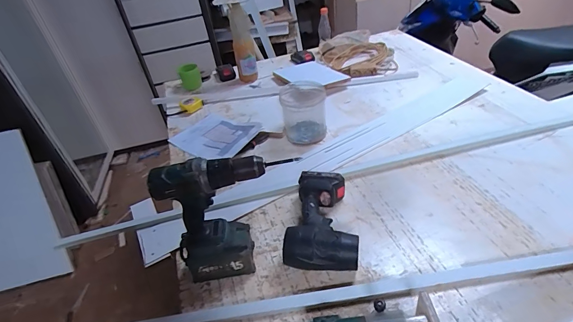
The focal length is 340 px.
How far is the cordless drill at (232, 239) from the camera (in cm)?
67.7
